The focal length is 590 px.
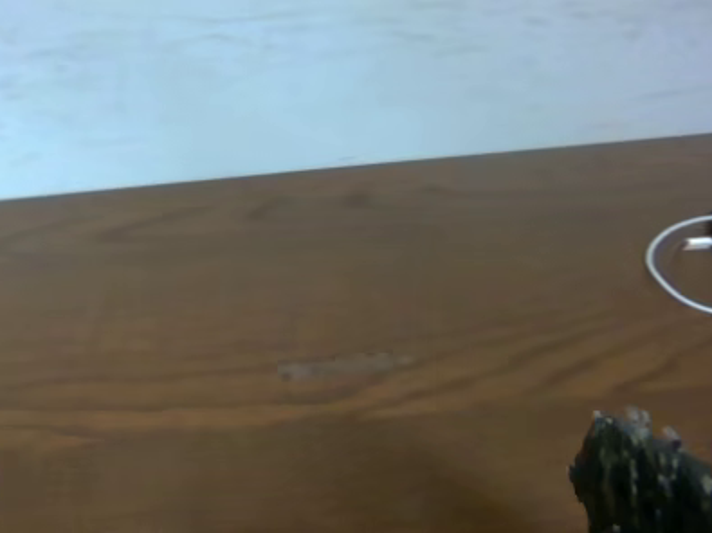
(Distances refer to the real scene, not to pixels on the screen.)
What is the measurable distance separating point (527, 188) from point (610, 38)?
17.5 centimetres

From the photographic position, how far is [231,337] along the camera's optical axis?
1.265 feet

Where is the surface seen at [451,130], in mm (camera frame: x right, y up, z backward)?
(95, 140, -622)

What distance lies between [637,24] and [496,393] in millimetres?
441

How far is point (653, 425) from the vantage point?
326 millimetres

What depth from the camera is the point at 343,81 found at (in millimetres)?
576

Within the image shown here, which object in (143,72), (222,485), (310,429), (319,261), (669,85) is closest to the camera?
(222,485)

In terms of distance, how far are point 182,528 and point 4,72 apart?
466mm

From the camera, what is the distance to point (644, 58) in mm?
622

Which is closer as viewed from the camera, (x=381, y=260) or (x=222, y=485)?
(x=222, y=485)

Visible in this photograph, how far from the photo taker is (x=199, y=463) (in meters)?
0.297

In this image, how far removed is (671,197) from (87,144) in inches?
21.44

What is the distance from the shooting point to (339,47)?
1.837ft

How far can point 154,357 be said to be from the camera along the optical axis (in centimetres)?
36.7

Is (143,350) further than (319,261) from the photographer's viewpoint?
No

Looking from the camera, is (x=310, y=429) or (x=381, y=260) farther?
(x=381, y=260)

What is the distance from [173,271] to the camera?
1.489 feet

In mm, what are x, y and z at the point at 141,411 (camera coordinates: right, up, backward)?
(-125, -85, -327)

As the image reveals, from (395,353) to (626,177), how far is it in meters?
0.339

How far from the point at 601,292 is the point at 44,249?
44.7 centimetres

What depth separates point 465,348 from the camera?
37.7cm

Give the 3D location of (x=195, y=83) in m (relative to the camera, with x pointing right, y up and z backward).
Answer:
(-0.155, 0.177, -0.550)

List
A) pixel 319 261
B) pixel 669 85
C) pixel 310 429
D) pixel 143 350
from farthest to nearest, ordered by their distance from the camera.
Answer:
pixel 669 85 → pixel 319 261 → pixel 143 350 → pixel 310 429
